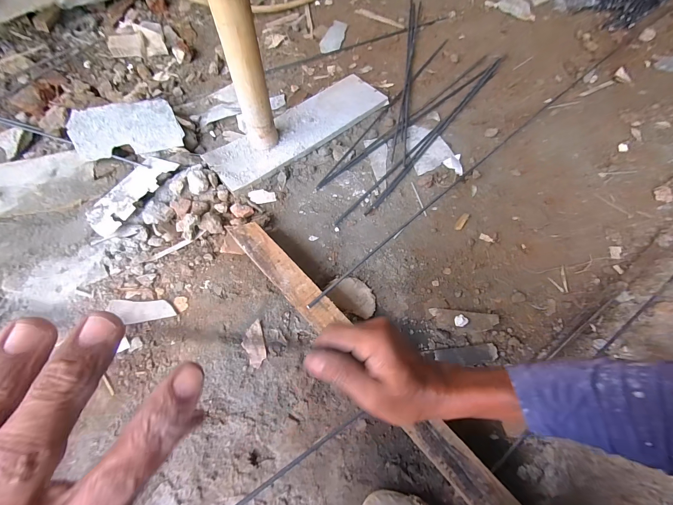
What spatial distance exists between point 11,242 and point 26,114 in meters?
0.403

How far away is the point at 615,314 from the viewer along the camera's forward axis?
624mm

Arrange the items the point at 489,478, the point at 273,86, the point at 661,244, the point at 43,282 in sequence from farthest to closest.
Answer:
1. the point at 273,86
2. the point at 661,244
3. the point at 43,282
4. the point at 489,478

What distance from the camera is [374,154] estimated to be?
2.653 feet

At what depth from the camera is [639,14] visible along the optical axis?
1.090 meters

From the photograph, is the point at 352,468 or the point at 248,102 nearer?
the point at 352,468

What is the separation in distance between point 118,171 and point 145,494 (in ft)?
2.166

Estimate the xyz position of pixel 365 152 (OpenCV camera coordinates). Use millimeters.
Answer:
(78, -274, 812)

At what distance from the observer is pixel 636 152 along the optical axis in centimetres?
83.7

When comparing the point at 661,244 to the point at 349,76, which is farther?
the point at 349,76

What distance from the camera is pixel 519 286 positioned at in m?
0.669

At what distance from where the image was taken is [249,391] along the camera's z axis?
0.532 metres

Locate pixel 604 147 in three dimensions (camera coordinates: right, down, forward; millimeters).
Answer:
(760, -297, 842)

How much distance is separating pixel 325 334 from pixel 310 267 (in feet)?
1.243

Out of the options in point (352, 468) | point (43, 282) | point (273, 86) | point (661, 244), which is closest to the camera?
point (352, 468)

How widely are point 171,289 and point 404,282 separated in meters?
0.492

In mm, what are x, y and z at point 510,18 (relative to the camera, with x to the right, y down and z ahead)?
(645, -870, 1101)

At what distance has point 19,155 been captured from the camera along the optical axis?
73.1 cm

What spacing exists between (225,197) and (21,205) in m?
0.436

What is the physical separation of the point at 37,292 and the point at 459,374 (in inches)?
30.32

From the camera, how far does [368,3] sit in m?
1.091

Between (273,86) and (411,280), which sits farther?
(273,86)

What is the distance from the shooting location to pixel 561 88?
941mm
